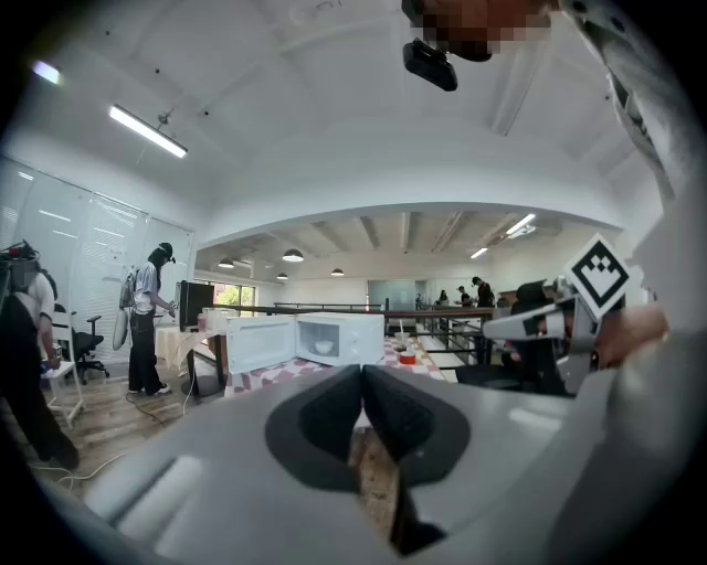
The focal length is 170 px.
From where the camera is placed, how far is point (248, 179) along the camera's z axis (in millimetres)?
2341

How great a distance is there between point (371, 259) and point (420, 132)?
4.64m

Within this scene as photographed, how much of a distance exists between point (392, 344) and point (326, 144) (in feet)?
8.75

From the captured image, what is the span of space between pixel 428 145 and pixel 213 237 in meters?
3.67

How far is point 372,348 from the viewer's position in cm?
75.7

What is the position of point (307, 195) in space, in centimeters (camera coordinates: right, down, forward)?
(-62.2, -112.0, 196.0)

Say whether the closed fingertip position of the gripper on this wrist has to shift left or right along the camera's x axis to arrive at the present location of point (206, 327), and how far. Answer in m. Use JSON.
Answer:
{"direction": "left", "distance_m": 1.518}

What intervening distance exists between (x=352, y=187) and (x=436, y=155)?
1.10 metres

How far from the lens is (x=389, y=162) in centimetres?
172.9

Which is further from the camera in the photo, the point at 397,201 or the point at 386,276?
the point at 386,276

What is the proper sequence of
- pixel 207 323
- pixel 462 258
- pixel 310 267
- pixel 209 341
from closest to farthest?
pixel 207 323
pixel 209 341
pixel 462 258
pixel 310 267

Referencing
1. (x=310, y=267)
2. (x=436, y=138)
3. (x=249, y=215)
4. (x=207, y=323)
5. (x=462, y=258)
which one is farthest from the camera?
(x=310, y=267)

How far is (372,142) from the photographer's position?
1.80 m

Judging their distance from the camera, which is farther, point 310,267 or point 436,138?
point 310,267

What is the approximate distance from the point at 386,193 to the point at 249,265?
530.2cm

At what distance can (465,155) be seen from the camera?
1511mm

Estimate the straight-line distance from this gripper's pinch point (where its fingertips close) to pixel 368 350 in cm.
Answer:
65.3

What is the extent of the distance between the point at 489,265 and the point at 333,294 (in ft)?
19.65

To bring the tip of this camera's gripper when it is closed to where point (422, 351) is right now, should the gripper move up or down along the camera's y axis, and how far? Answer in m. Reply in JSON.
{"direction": "down", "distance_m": 0.390}

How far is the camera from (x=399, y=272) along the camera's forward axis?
19.432 ft

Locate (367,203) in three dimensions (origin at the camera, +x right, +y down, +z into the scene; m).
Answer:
(0.124, -0.880, 1.745)

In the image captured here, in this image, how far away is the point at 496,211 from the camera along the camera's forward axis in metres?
1.51

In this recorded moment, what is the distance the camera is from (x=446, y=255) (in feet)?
18.42

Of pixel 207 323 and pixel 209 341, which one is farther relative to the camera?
pixel 209 341

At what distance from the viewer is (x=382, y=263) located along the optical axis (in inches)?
238.68

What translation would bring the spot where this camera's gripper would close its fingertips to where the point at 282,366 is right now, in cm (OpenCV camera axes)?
(-36.7, 35.8, 61.3)

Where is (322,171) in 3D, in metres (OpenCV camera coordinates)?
(-0.451, -1.475, 1.947)
